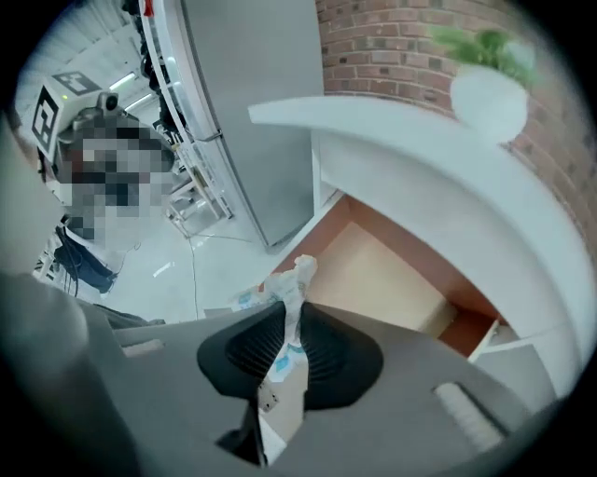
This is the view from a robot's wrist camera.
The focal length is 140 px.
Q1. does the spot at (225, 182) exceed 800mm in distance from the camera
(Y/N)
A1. N.

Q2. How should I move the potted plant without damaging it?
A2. Lift it by the pot, keeping it upright.

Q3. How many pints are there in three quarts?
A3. Six pints.

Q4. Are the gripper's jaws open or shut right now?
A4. Mostly closed, pinching something.

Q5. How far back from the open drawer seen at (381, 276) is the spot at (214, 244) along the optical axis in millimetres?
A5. 742mm.

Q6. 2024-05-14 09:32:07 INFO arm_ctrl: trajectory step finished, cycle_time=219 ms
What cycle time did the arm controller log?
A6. The logged cycle time was 219 ms.

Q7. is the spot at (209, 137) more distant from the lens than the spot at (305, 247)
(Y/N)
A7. Y.

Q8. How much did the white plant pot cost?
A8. Can't tell from a photo.

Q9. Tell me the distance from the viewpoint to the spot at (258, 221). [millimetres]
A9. 691mm.

